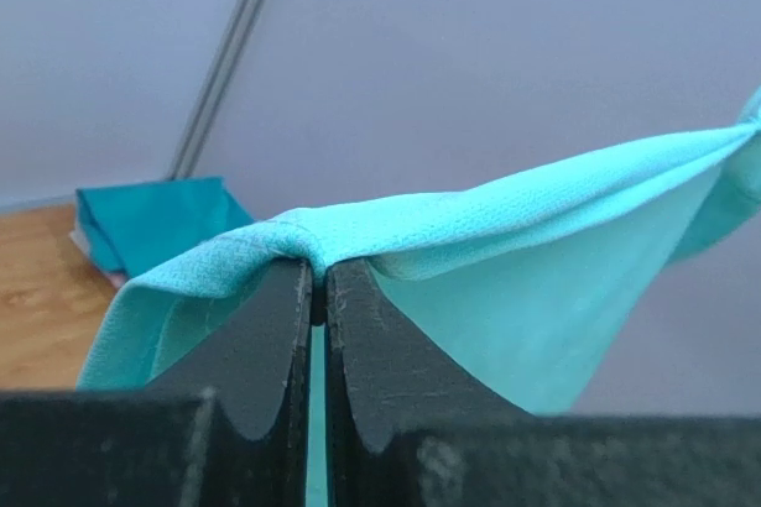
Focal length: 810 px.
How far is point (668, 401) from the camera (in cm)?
89.7
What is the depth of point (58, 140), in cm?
111.5
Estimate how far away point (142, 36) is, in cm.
112.4
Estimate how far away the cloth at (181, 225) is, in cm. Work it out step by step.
True size ~ 22.9 cm
Opposite edges: (81, 235), (251, 219)
Size in the image = sqrt((251 - 81)**2 + (235 - 219)**2) = 171 px
Depth = focal length * true size / size in the image = 810 * 22.9 / 171 = 108.5 cm
